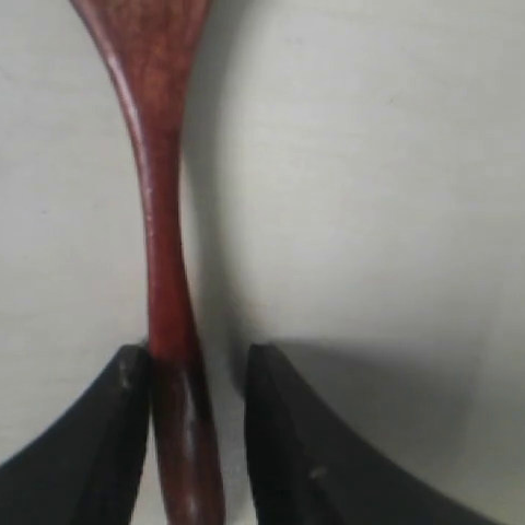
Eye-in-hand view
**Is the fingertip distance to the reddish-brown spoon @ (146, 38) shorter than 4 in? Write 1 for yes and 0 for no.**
1

